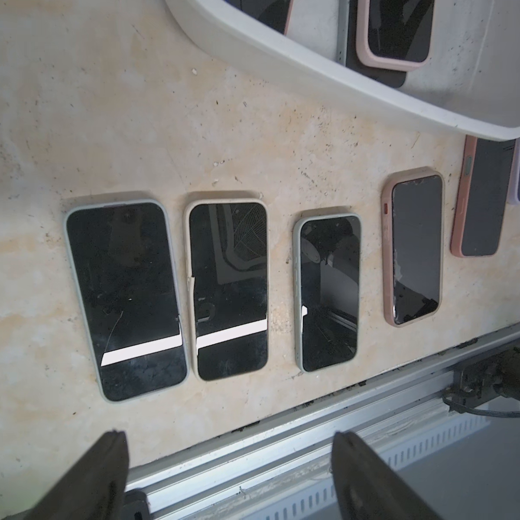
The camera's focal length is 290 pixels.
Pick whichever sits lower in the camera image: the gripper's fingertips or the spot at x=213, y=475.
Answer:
the spot at x=213, y=475
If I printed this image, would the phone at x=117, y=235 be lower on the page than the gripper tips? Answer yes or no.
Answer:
no
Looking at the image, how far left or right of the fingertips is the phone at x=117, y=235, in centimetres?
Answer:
left by 7.5 centimetres
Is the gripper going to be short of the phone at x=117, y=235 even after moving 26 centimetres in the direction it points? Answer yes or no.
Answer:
no
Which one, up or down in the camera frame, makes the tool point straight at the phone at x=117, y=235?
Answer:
up
